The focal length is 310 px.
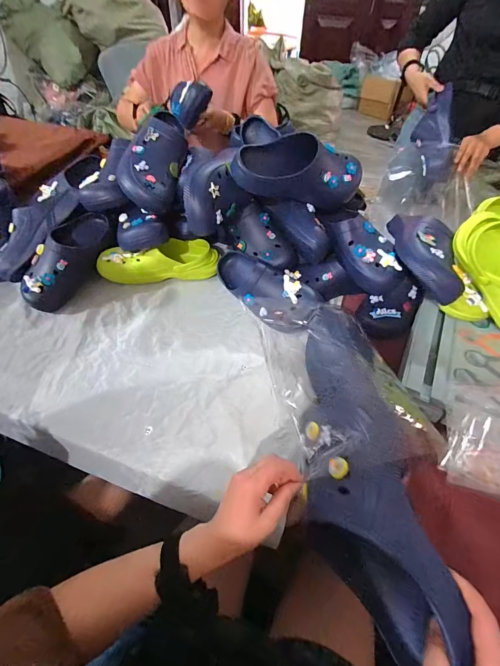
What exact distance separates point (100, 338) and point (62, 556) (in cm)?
42.1

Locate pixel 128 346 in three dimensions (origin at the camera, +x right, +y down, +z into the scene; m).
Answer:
(-0.254, 0.028, 0.654)

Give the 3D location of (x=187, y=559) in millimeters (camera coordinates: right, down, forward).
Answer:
(-70, 254, 353)

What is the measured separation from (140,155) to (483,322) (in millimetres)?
797

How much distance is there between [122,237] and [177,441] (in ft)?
1.51

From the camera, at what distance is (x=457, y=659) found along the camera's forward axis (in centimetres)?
26.5

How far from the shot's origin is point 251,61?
103.9 cm

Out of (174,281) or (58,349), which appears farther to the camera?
(174,281)

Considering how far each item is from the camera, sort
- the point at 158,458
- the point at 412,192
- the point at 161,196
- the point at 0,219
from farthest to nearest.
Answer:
the point at 412,192 → the point at 0,219 → the point at 161,196 → the point at 158,458

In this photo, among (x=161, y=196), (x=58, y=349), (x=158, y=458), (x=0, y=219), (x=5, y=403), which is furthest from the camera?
(x=0, y=219)

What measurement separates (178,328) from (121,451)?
27.4cm

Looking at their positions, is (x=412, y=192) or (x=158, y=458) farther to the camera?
(x=412, y=192)

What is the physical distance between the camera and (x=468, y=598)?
0.29m

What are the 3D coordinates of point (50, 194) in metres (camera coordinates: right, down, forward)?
(-0.506, -0.353, 0.798)

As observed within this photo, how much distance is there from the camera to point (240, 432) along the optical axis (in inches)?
21.25

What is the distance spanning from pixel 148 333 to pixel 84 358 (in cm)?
13.1

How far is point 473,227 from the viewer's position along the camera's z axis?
550 mm

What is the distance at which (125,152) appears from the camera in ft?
2.27

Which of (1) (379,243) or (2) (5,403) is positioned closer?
(2) (5,403)

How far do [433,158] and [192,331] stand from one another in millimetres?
857

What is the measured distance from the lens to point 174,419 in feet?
1.80

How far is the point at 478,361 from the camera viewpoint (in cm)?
57.3

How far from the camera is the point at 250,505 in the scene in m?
0.36
